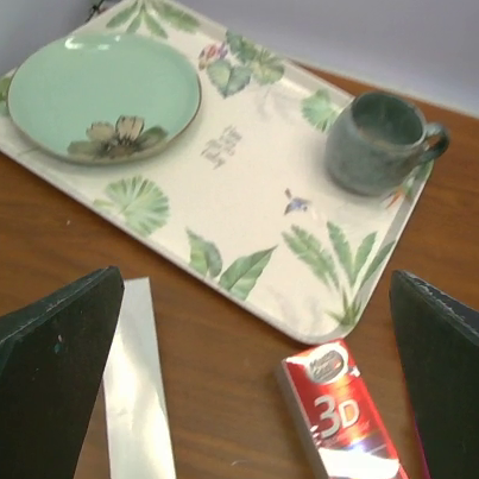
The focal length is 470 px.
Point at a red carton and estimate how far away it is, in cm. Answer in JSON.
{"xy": [350, 448], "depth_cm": 34.0}
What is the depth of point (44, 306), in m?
0.108
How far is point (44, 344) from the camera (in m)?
0.098
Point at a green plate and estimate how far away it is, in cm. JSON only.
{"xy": [99, 98], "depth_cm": 50.5}
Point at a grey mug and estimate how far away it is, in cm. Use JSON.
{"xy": [363, 161], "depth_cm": 45.9}
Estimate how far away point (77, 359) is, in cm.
11.4
